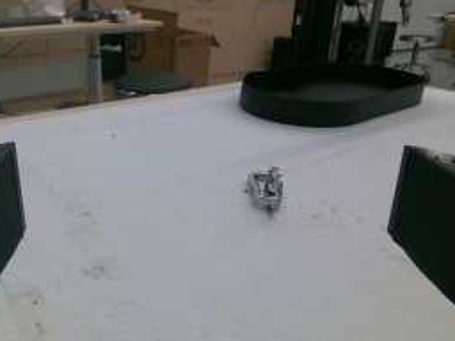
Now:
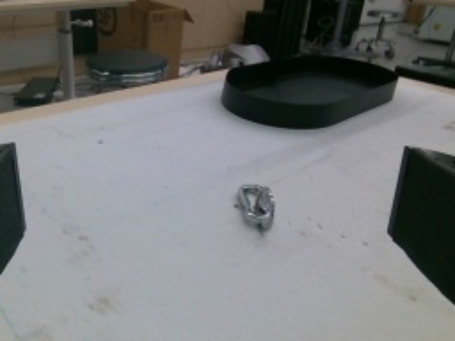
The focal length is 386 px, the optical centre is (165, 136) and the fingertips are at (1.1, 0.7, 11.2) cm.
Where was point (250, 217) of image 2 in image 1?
[259, 199]
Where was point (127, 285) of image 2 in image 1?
[125, 255]
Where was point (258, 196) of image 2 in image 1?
[268, 180]
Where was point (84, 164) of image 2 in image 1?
[95, 154]
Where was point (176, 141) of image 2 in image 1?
[190, 136]
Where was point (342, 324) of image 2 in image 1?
[352, 298]
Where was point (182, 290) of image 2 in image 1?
[181, 262]
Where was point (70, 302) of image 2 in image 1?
[65, 268]
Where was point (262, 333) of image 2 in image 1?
[263, 303]
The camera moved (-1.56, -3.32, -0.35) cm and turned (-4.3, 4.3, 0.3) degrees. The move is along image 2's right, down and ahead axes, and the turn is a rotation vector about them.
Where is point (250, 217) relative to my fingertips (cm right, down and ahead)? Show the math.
Same point in image 1: (259, 199)
Lens distortion: small
With the camera's turn undone = (259, 199) rotated by (4.3, -4.3, -0.3) degrees = (228, 168)
Disparity in y = 168 - 217 = -49 px
Pixels from centre = 168 - 136 = 32 px
Depth = (focal length · move down - pixels from centre · move ahead) / disparity = (386 · (-3.32) - 32 · (-0.35)) / (-49) = (-1281.52 - (-11.2)) / (-49) = -1270.32 / (-49) = 25.9 cm
Right of the camera = (x - centre x) · depth / focal length = (250 - 165) · 25.9 / 386 = 5.7 cm
Down from the camera = (y - centre y) · depth / focal length = (217 - 136) · 25.9 / 386 = 5.4 cm
Offset = (right, down, depth) - fingertips = (5.7, 5.4, 25.9) - (1.1, 0.7, 11.2) = (4.6, 4.7, 14.7) cm
If I closed now, would that point be between the fingertips? no
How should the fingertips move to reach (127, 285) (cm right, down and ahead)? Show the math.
Same point in image 1: (125, 255)
Lens distortion: small
With the camera's turn undone = (125, 255) rotated by (4.3, -4.3, -0.3) degrees = (97, 225)
Disparity in y = 225 - 285 = -60 px
Pixels from centre = 225 - 136 = 89 px
Depth = (focal length · move down - pixels from centre · move ahead) / disparity = (386 · (-3.32) - 89 · (-0.35)) / (-60) = (-1281.52 - (-31.15)) / (-60) = -1250.37 / (-60) = 20.8 cm
Right of the camera = (x - centre x) · depth / focal length = (127 - 165) · 20.8 / 386 = -2.0 cm
Down from the camera = (y - centre y) · depth / focal length = (285 - 136) · 20.8 / 386 = 8.0 cm
Offset = (right, down, depth) - fingertips = (-2.0, 8.0, 20.8) - (1.1, 0.7, 11.2) = (-3.1, 7.3, 9.6) cm
If I closed now, would that point be between the fingertips? no
